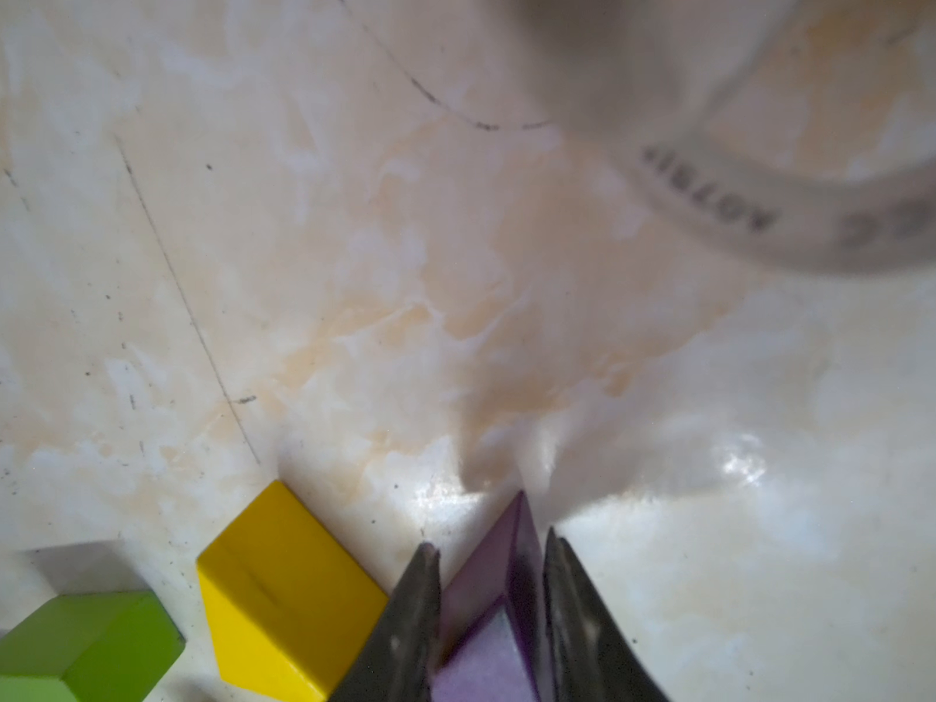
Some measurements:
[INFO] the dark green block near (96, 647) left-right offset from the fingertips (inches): 5.4 left
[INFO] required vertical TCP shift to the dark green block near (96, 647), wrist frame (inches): 2.4 down
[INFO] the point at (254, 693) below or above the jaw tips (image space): below
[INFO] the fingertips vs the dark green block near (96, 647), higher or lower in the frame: higher
